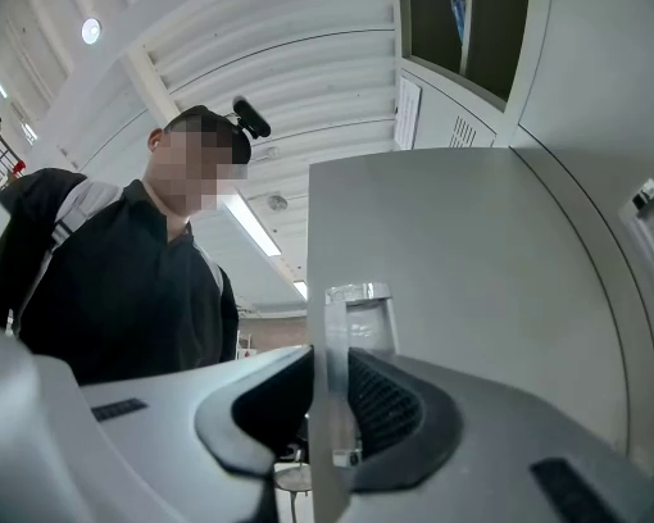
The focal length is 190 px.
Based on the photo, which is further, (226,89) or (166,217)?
(226,89)

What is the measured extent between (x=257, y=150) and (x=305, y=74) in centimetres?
81.4

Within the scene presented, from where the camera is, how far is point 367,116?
140.6cm

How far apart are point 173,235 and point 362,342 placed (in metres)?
0.364

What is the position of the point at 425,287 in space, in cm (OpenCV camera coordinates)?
(6.4, 1.8, 11.7)

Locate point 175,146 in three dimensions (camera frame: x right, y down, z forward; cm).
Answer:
(-25.1, -18.4, 24.3)

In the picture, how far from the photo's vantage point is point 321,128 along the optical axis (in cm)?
150.9

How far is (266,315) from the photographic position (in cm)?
505.5

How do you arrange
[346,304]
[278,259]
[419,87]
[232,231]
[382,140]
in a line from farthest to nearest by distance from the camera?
[278,259], [232,231], [382,140], [419,87], [346,304]

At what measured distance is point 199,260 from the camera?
344 mm

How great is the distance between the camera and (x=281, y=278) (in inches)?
146.14

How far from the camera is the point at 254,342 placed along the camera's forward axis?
4972 millimetres

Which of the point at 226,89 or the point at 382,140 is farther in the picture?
the point at 382,140

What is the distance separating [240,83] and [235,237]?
6.262 ft

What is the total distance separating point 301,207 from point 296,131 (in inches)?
36.73

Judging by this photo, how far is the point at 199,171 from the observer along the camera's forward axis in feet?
0.871

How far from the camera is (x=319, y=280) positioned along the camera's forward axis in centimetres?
12.8

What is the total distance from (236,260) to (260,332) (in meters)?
2.794

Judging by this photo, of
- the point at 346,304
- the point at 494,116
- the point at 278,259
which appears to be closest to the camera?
the point at 346,304

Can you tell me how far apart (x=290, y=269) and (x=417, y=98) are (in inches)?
140.13

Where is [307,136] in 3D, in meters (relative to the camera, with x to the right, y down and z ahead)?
(-0.190, -1.130, 1.566)

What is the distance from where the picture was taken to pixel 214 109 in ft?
4.127

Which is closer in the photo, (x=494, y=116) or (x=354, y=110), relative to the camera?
(x=494, y=116)
